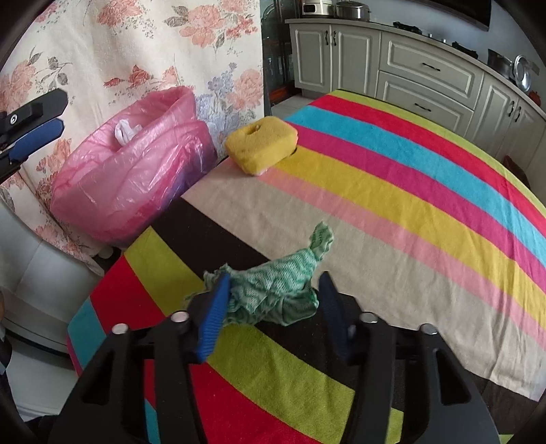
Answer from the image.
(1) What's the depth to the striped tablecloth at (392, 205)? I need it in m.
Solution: 0.170 m
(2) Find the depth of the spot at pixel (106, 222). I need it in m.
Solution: 0.170 m
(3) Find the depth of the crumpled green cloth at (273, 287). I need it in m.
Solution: 0.101 m
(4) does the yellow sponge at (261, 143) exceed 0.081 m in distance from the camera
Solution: yes
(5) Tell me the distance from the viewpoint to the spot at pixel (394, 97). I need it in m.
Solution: 1.134 m
